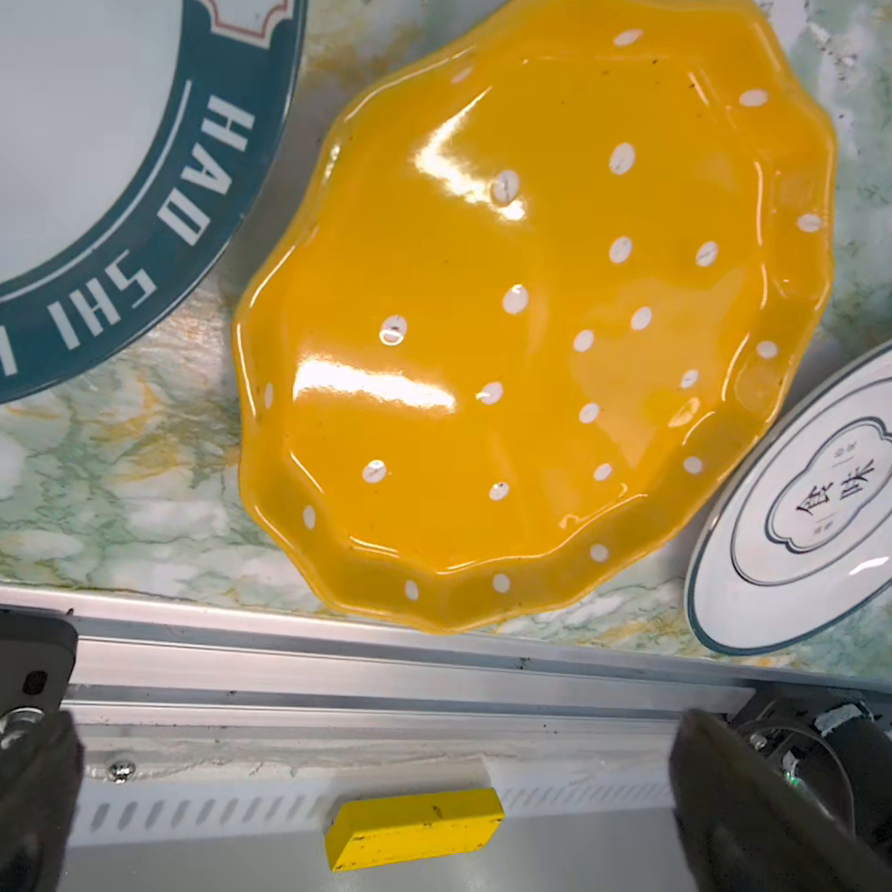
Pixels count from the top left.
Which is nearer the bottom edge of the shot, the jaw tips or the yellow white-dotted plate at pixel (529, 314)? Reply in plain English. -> The jaw tips are closer to the bottom edge than the yellow white-dotted plate at pixel (529, 314).
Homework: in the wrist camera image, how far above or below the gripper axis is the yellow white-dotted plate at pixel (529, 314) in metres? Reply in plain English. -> From the hand camera's perspective, the yellow white-dotted plate is offset from the gripper centerline by 0.023 m up.
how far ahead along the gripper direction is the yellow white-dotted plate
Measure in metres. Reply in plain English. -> Along the tool axis, the yellow white-dotted plate sits beyond the tool tip by 0.123 m.
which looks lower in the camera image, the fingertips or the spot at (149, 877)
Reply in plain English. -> In the camera image, the spot at (149, 877) appears lower than the fingertips.
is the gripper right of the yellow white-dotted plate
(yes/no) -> no
